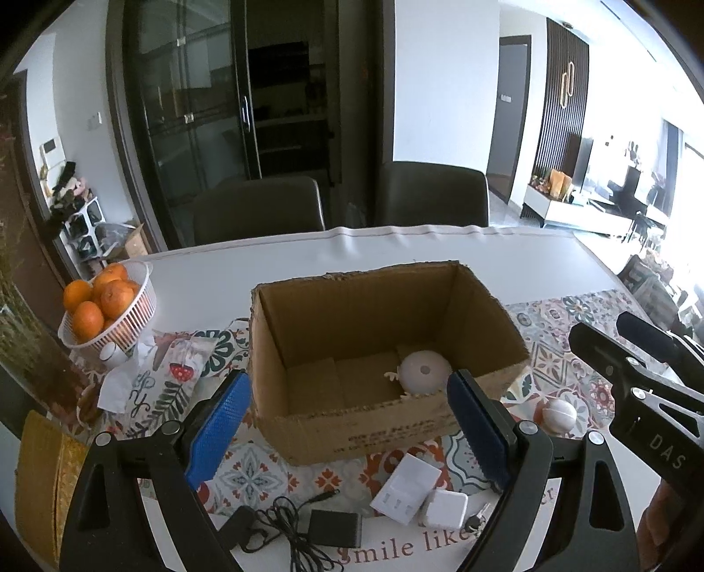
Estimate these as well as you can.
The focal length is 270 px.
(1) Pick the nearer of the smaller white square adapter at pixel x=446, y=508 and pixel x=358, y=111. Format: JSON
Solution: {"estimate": "smaller white square adapter at pixel x=446, y=508"}
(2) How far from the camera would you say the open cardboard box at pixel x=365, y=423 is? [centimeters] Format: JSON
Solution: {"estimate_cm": 19}
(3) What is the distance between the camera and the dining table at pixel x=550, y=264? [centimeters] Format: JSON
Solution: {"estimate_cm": 54}
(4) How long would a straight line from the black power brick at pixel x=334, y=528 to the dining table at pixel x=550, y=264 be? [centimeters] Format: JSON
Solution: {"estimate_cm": 70}
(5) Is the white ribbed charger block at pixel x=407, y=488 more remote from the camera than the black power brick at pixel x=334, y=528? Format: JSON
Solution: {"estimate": true}
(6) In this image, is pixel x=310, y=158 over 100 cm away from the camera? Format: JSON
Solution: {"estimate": true}
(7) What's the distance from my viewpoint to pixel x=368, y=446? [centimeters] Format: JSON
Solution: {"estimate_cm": 24}
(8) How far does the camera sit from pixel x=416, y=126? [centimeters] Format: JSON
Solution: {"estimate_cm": 115}
